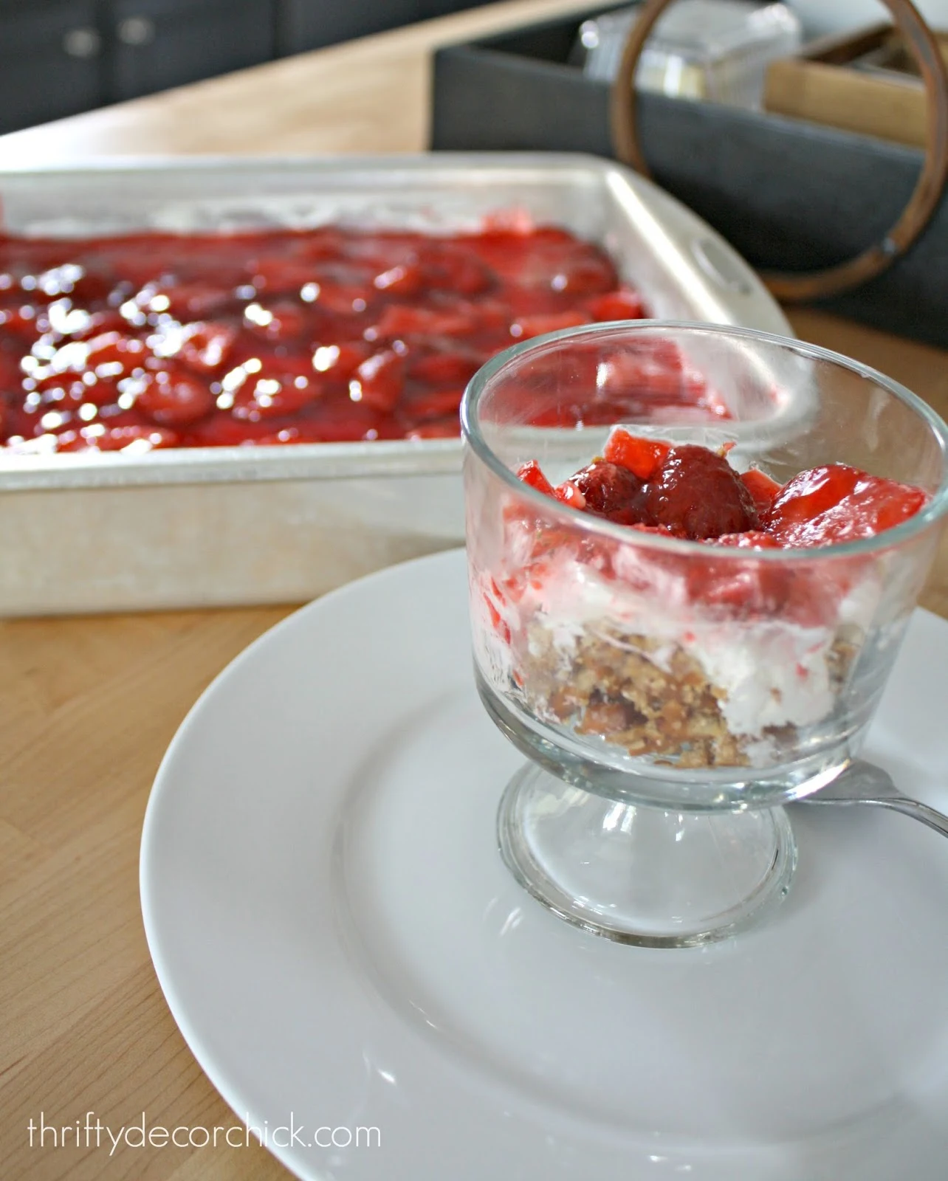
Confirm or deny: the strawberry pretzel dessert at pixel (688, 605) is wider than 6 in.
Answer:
No.
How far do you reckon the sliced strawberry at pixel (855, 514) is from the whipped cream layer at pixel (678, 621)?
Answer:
1.9 in.
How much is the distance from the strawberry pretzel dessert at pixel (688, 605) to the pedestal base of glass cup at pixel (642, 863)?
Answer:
3.4 in.
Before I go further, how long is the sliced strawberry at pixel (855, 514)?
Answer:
1.2 in.
